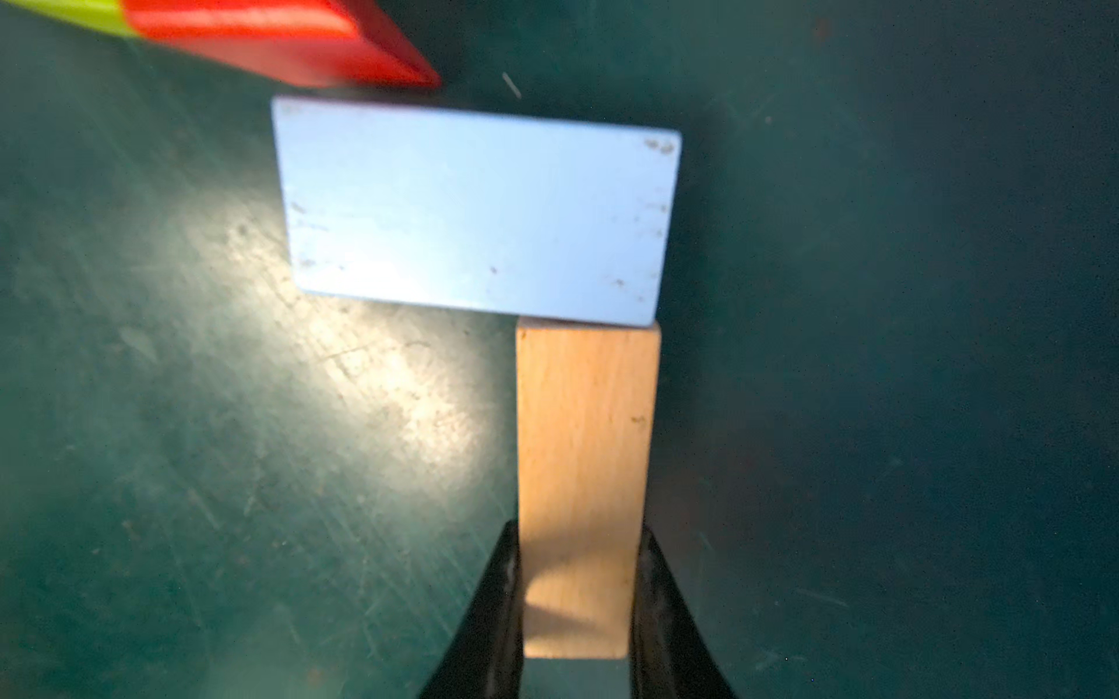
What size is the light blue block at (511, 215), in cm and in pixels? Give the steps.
Physical size ~ 6.1 cm
Edges: (283, 195), (667, 229)
Apparent size = sqrt((667 - 283)**2 + (229 - 195)**2) = 386 px
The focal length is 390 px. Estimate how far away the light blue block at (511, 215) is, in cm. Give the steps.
Distance from the camera = focal length * physical size / apparent size = 390 * 6.1 / 386 = 6.2 cm
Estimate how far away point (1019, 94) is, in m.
0.068
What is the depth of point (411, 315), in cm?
8.4
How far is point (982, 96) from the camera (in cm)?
6.9
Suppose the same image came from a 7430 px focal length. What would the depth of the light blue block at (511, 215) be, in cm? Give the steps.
Distance from the camera = focal length * physical size / apparent size = 7430 * 6.1 / 386 = 117.4 cm
